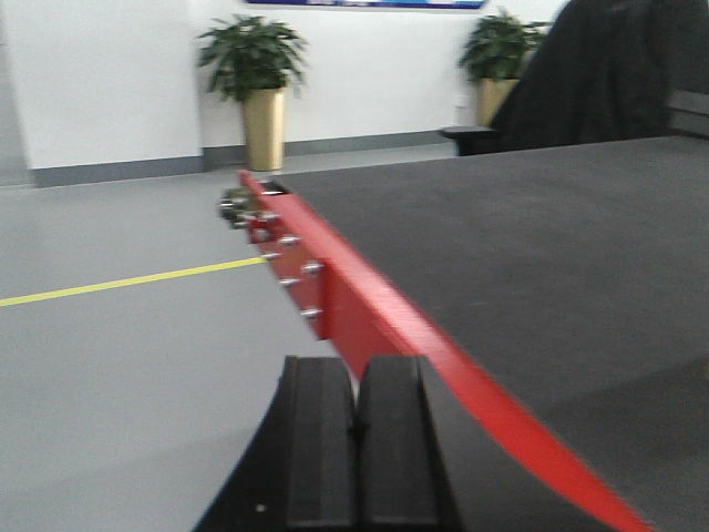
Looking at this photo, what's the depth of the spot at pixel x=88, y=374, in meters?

1.61 m

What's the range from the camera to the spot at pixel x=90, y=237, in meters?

2.57 m

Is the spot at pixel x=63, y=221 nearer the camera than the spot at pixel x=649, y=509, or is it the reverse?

The spot at pixel x=649, y=509

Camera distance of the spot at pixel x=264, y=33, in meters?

3.44 m

